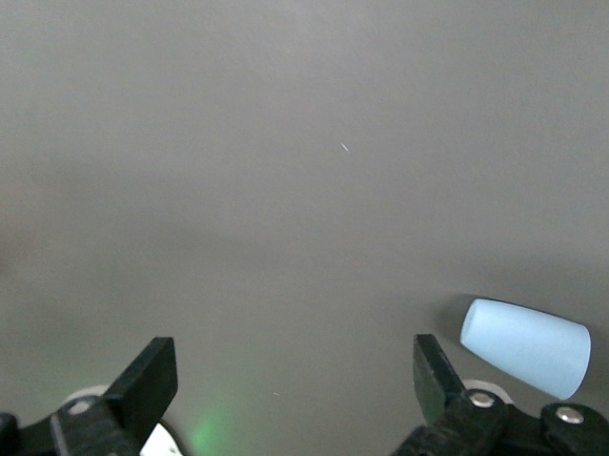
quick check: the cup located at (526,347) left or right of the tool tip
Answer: That's right.
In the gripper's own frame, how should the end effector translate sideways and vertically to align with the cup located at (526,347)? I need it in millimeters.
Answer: Move the gripper 208 millimeters right and 92 millimeters down.
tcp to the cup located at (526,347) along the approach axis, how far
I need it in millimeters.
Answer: 221 millimeters forward.
